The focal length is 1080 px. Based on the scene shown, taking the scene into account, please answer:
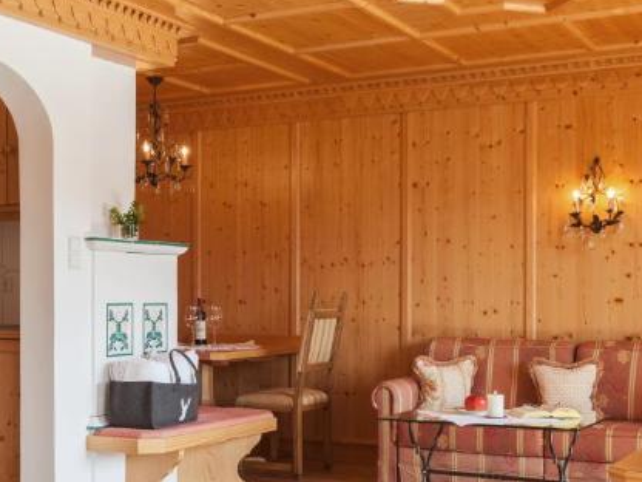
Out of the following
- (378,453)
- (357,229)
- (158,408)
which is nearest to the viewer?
(158,408)

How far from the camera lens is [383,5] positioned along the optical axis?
20.6ft

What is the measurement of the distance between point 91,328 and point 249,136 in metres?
3.38

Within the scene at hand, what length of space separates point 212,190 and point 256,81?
110cm

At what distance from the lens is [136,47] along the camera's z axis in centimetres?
624

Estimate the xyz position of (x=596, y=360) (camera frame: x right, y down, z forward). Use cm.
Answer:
(179, 78, 713)

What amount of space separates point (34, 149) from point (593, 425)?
11.5ft

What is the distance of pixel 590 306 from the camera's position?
24.9 feet

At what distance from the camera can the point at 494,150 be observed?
7.97 metres

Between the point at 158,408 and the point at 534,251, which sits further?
the point at 534,251

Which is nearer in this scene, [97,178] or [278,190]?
[97,178]

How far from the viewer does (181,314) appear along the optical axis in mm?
9237

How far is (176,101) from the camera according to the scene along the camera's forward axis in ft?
29.8

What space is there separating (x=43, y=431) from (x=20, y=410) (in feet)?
0.74

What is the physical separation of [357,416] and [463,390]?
4.34ft

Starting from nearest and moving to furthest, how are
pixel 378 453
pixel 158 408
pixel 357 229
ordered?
pixel 158 408, pixel 378 453, pixel 357 229

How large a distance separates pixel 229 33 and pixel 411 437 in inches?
108

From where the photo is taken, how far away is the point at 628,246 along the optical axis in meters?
7.54

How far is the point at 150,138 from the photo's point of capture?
8848mm

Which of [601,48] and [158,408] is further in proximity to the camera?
[601,48]

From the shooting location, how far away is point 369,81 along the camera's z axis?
8285 mm

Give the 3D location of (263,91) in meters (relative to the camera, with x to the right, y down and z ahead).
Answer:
(-0.47, -1.17, 8.69)

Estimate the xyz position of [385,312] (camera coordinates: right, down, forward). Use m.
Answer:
(0.48, 0.55, 8.26)
